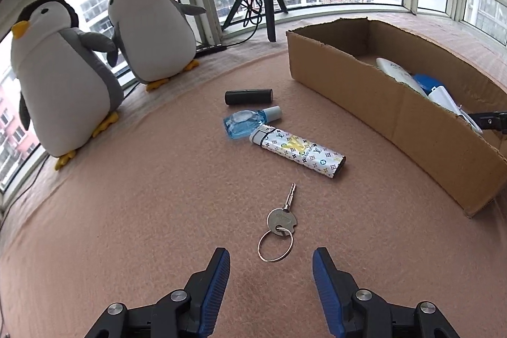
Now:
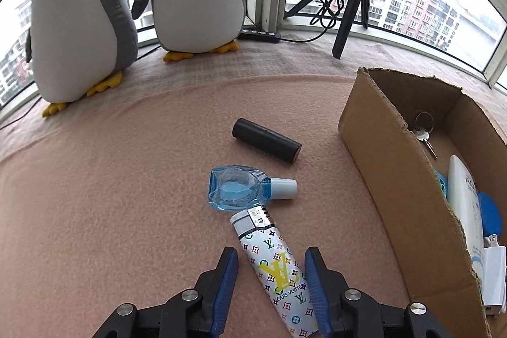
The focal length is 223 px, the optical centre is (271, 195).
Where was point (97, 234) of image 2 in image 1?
[150, 196]
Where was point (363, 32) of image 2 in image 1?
[286, 16]
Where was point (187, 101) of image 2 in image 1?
[183, 102]
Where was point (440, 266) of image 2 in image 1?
[385, 98]
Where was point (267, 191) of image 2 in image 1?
[263, 116]
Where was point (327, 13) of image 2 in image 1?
[252, 14]
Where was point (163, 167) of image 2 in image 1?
[186, 138]
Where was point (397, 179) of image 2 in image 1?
[335, 75]
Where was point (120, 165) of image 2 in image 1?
[152, 152]
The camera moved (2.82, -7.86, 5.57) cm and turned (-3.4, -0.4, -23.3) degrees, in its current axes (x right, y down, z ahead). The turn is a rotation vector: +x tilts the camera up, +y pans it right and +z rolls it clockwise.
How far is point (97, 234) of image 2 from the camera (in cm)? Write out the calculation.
Same point in image 1: (150, 196)
Lens distortion: too large to triangulate
Depth by eye ≈ 12.1 cm
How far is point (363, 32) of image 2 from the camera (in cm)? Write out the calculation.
Same point in image 1: (286, 16)
Lens distortion: too large to triangulate
Depth by eye ≈ 32.9 cm
